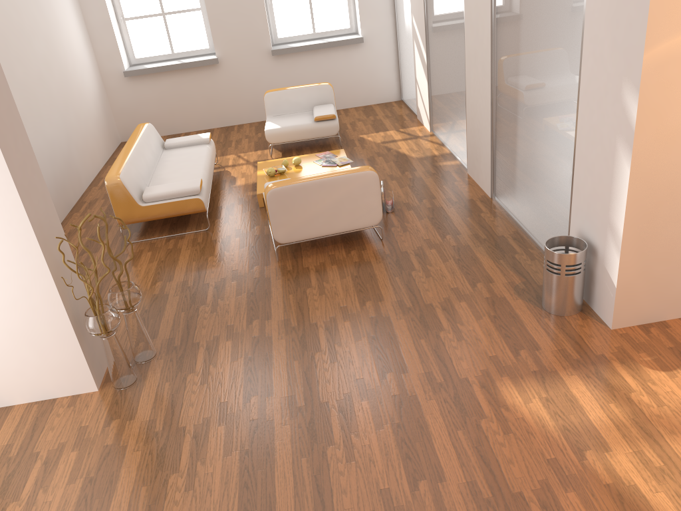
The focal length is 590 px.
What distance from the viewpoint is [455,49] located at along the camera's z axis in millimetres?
5864

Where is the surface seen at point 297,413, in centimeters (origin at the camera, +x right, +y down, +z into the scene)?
(-24, 87, 326)

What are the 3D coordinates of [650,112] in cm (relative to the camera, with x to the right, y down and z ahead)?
(156, -72, 296)

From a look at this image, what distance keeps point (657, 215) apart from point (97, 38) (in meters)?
7.61

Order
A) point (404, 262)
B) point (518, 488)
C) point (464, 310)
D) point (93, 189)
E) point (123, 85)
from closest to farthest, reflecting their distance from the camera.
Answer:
1. point (518, 488)
2. point (464, 310)
3. point (404, 262)
4. point (93, 189)
5. point (123, 85)

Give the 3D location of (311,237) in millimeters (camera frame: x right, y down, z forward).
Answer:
(-234, -143, 4777)

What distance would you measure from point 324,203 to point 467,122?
200 centimetres

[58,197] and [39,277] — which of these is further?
[58,197]

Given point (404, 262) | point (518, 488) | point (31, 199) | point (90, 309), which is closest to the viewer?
point (518, 488)

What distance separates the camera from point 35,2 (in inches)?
255

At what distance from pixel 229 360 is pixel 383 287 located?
1247mm

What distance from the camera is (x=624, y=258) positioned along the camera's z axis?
132 inches

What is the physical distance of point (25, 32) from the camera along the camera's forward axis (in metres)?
6.10

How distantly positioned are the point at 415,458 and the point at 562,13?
9.00 ft

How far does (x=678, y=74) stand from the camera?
2.88 metres

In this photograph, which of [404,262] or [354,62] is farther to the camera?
[354,62]

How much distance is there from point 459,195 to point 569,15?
7.47 feet

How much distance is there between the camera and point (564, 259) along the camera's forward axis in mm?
3554

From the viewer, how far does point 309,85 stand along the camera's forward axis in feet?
25.0

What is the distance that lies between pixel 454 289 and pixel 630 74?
179 centimetres

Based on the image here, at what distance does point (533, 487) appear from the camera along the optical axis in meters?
2.65

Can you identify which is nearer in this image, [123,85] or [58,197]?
[58,197]

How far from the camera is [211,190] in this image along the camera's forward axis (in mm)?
6536
